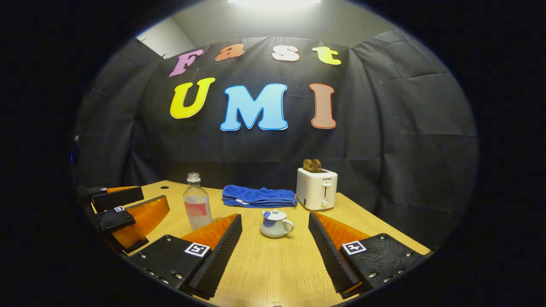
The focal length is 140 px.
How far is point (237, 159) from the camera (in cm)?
69.5
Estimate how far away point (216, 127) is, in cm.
68.1
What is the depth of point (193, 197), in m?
0.238
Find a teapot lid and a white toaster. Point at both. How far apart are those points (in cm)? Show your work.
Teapot lid: at (274, 215), depth ~ 32.2 cm
White toaster: at (315, 183), depth ~ 46.9 cm
Gap in the image plane ~ 16.3 cm
Depth gap = 46.9 - 32.2 = 14.7 cm
Distance = sqrt(gap in the image plane**2 + depth gap**2) = sqrt(16.3**2 + 14.7**2) = 21.9 cm
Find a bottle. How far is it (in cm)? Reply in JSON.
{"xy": [196, 196], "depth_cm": 24.2}
